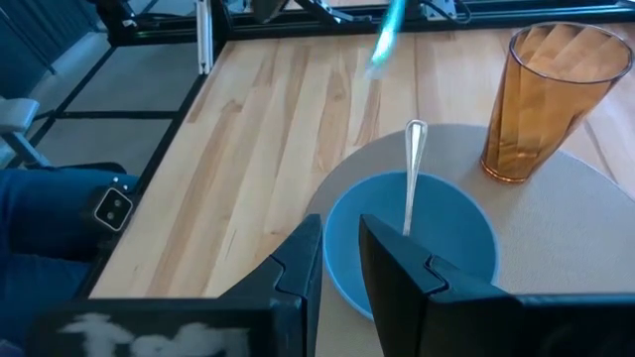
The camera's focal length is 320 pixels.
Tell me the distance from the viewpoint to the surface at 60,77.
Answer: 2350 mm.
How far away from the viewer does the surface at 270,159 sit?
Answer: 459 mm.
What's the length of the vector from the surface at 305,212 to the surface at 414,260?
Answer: 326 mm.
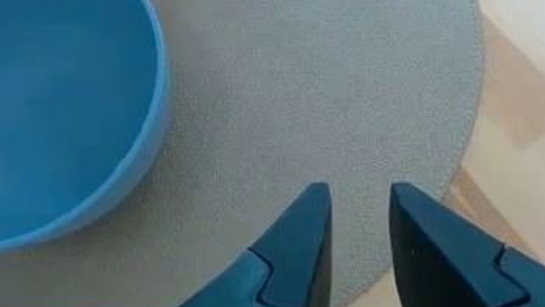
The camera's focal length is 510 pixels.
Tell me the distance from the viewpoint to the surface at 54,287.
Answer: 284 mm.
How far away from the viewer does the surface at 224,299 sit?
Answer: 63 mm.
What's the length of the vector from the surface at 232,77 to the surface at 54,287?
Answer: 149 mm.
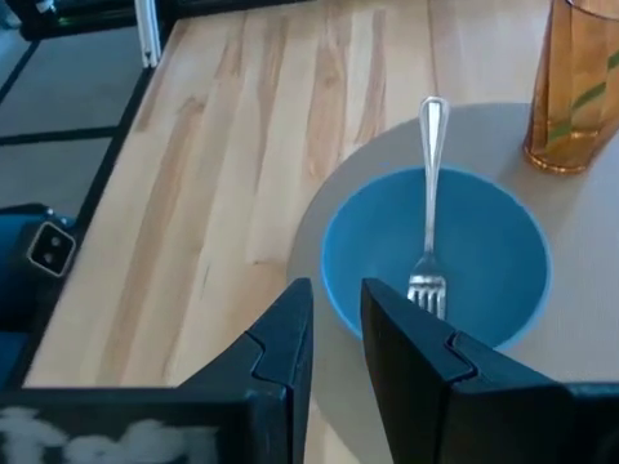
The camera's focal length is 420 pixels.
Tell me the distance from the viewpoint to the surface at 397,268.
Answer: 346 mm.
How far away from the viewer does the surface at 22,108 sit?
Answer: 2131 mm.
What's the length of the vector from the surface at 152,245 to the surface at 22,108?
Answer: 2256 mm.
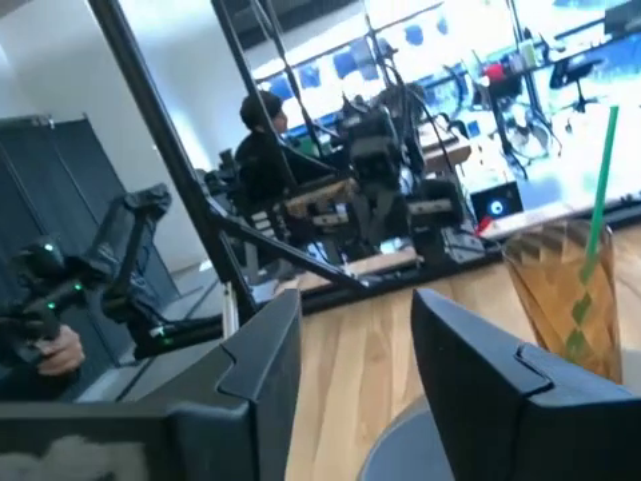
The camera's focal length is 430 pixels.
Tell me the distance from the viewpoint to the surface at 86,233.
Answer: 3310 mm.
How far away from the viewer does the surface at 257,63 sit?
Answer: 4071 mm.
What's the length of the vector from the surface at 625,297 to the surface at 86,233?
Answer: 3526 mm.
